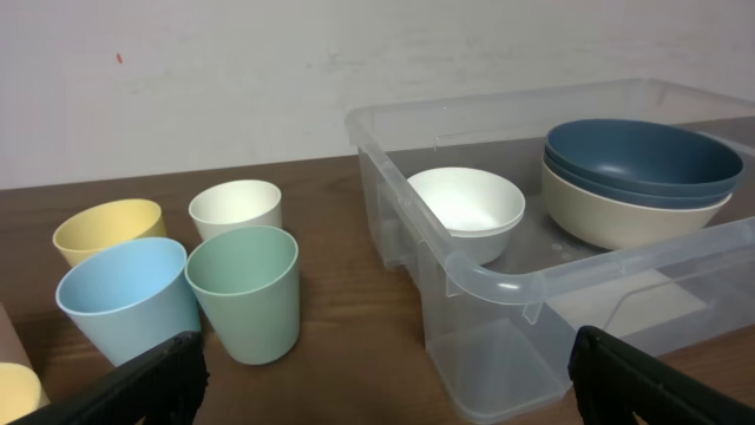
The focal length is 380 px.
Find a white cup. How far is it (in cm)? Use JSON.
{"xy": [240, 204], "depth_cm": 36.6}
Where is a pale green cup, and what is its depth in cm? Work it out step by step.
Location: (242, 267)
Edges: (241, 228), (244, 363)
Size in pixels = sqrt((244 - 241)**2 + (363 - 228)**2) = 135 px
True size ~ 10.1 cm
Depth = focal length * true size / size in pixels = 380 * 10.1 / 135 = 28.4 cm
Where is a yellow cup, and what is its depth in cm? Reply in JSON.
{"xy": [122, 220], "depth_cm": 33.7}
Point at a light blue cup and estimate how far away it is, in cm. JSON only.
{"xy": [124, 295], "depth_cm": 28.7}
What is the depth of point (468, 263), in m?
0.171
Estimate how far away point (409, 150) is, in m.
0.403
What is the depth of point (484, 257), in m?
0.354
